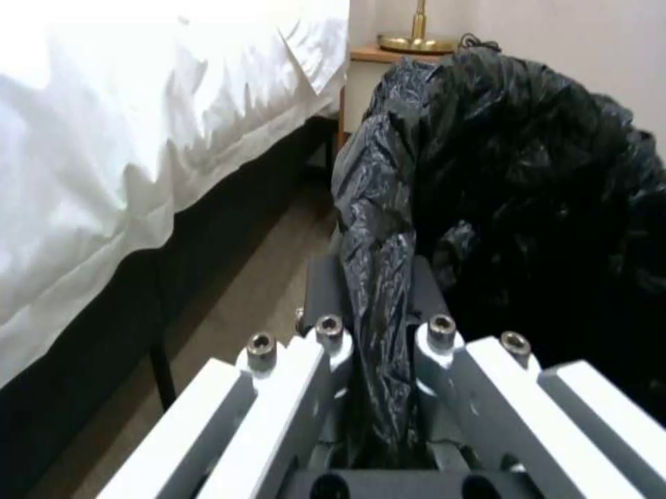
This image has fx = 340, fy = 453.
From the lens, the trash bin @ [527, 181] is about 17.0 centimeters away.
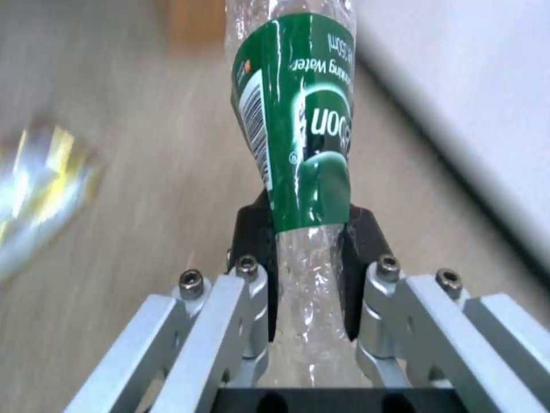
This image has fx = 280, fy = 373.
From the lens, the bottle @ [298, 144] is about 10.5 centimeters away.
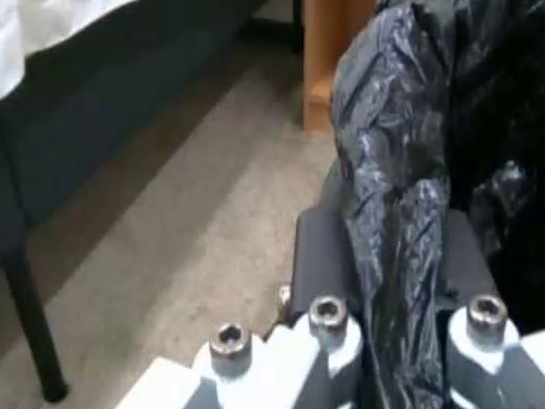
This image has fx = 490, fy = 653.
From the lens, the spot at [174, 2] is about 70.0 centimeters away.
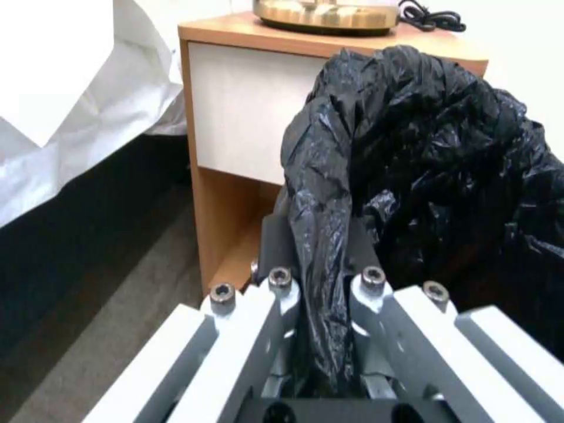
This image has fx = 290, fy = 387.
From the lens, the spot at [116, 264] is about 72.1 centimeters away.
